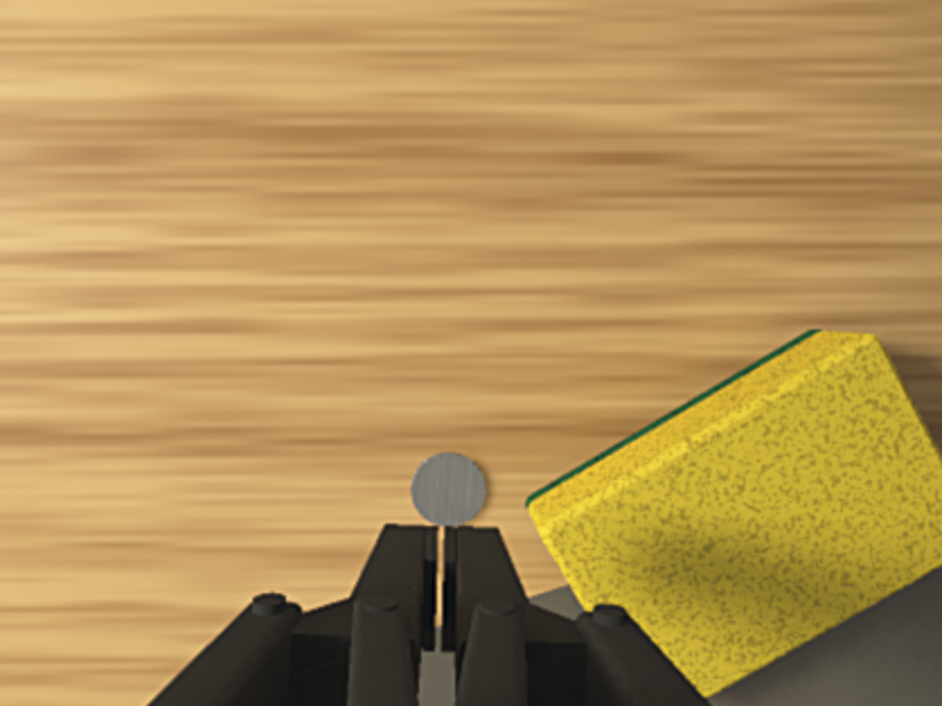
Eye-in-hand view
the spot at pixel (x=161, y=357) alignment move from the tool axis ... 3.4 in left and 1.5 in up
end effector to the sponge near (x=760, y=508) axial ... 2.2 in
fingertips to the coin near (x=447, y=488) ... 3.3 in
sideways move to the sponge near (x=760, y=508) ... 3.4 in right
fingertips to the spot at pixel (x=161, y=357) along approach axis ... 3.2 in
